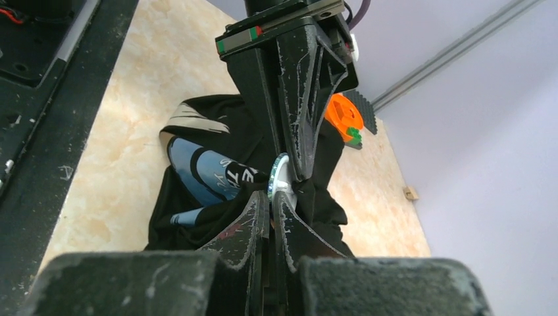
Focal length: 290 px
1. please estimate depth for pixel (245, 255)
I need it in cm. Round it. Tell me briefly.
The camera is 7 centimeters from pixel (245, 255).
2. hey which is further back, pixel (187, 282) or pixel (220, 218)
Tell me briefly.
Looks like pixel (220, 218).
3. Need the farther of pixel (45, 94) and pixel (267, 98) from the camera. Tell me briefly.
I'd go with pixel (45, 94).
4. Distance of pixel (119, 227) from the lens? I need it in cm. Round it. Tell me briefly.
Close to 25 centimeters.
